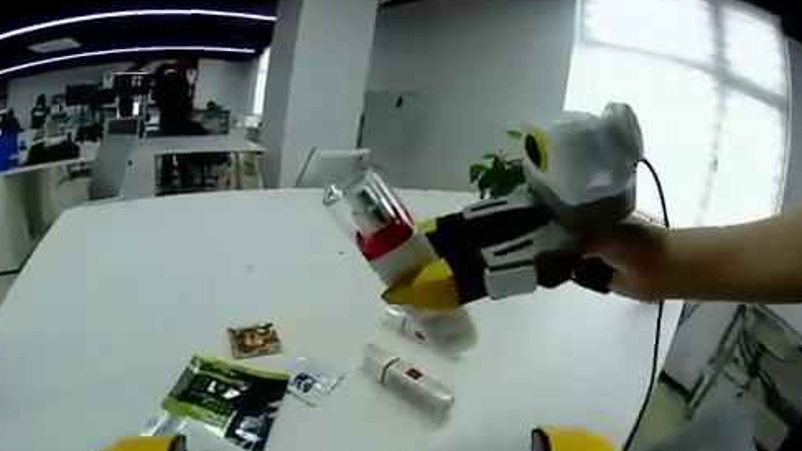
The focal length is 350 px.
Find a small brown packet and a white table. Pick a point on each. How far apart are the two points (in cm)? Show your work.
Small brown packet: at (254, 339), depth: about 43.3 cm
White table: at (119, 295), depth: about 46.4 cm
Gap across the image: about 25.3 cm
Depth gap = 46.4 - 43.3 = 3.1 cm
Distance = sqrt(gap across the image^2 + depth gap^2) = sqrt(25.3^2 + 3.1^2) = 25.5 cm
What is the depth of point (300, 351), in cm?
42.6
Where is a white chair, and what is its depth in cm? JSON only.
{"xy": [119, 167], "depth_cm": 159.1}
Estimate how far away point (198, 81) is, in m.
4.90
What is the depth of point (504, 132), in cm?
249.2
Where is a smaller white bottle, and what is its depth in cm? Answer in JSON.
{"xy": [407, 379], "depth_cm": 36.6}
